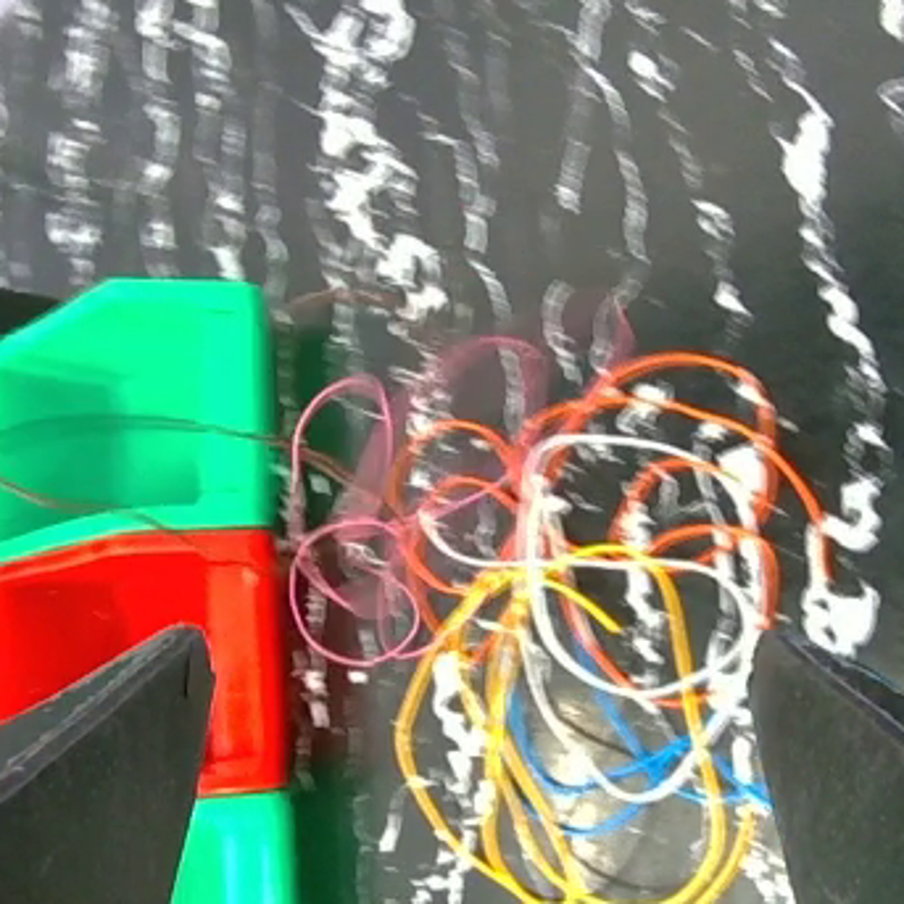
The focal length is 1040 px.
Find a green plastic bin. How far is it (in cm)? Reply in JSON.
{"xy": [114, 404], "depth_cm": 61.2}
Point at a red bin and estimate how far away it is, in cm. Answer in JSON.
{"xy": [61, 610], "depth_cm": 57.4}
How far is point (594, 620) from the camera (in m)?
0.397
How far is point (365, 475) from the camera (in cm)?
48.3
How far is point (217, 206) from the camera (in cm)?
56.9
